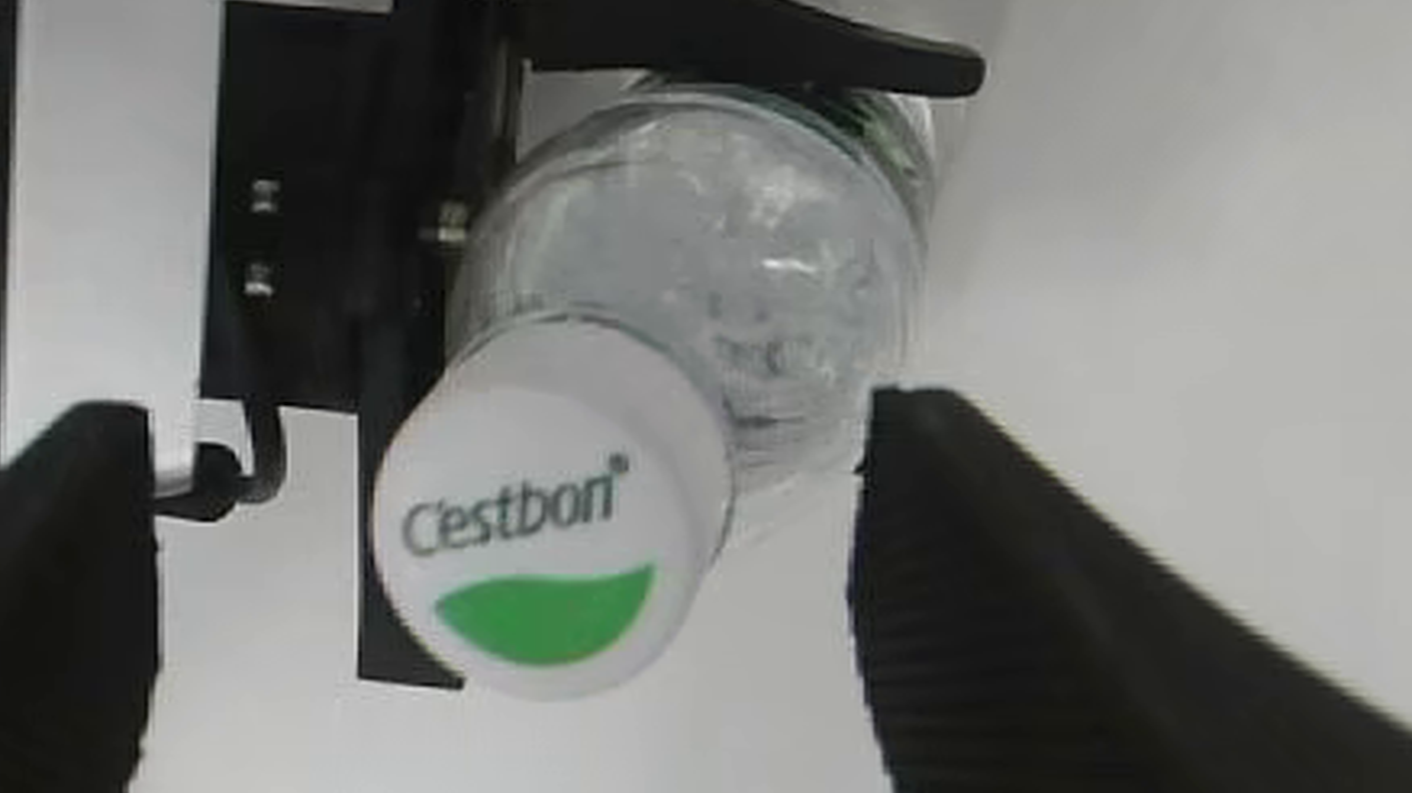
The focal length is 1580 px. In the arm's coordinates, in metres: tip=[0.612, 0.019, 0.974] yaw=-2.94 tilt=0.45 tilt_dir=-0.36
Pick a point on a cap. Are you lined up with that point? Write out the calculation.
Cap: at (556, 488)
Going straight down, the gripper lands at: (574, 441)
Offset right in the picture ~ -0.002 m
Offset up in the picture ~ -0.004 m
Picture right, in the arm's axes = (cos(yaw), sin(yaw)) = (cos(-2.94), sin(-2.94)) = (-0.980, -0.200)
Picture up, in the arm's axes = (-sin(yaw), cos(yaw)) = (0.200, -0.980)
Move = offset right * picture right + offset up * picture up = -0.002 * (-0.980, -0.200) + (-0.004) * (0.200, -0.980) = (0.001, 0.004) m
New position = tip + move = (0.612, 0.019) + (0.001, 0.004) = (0.613, 0.023) m
Distance to move = sqrt(0.001**2 + 0.004**2) = 0.004 m
Lined up (within 0.02 m)? 0.004 < 0.02, so yes
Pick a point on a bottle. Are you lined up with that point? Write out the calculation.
Bottle: at (685, 301)
Going straight down, the gripper lands at: (574, 441)
Offset right in the picture ~ -0.004 m
Offset up in the picture ~ -0.001 m
Picture right, in the arm's axes = (cos(yaw), sin(yaw)) = (cos(-2.94), sin(-2.94)) = (-0.980, -0.200)
Picture up, in the arm's axes = (-sin(yaw), cos(yaw)) = (0.200, -0.980)
Move = offset right * picture right + offset up * picture up = -0.004 * (-0.980, -0.200) + (-0.001) * (0.200, -0.980) = (0.004, 0.002) m
New position = tip + move = (0.612, 0.019) + (0.004, 0.002) = (0.616, 0.021) m
Distance to move = sqrt(0.004**2 + 0.002**2) = 0.004 m
Lined up (within 0.02 m)? 0.004 < 0.02, so yes
